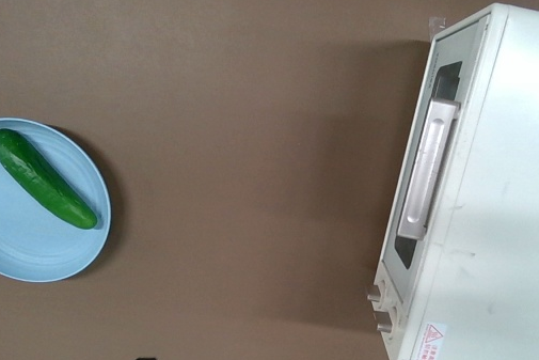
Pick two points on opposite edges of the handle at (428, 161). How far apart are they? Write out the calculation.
Actual span ≈ 13.3 cm
Edge pixels: (408, 237), (445, 99)
Span in pixels = √((445 - 408)² + (237 - 99)²) = 143 px
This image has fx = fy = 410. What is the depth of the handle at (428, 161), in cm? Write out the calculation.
Depth = focal length · actual span / span in pixels = 410 · 13.3 / 143 = 38.1 cm
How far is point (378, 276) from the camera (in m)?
0.571
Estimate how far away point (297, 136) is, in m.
0.558
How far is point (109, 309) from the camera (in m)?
0.620
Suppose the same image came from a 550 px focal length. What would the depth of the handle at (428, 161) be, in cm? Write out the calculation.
Depth = focal length · actual span / span in pixels = 550 · 13.3 / 143 = 51.2 cm
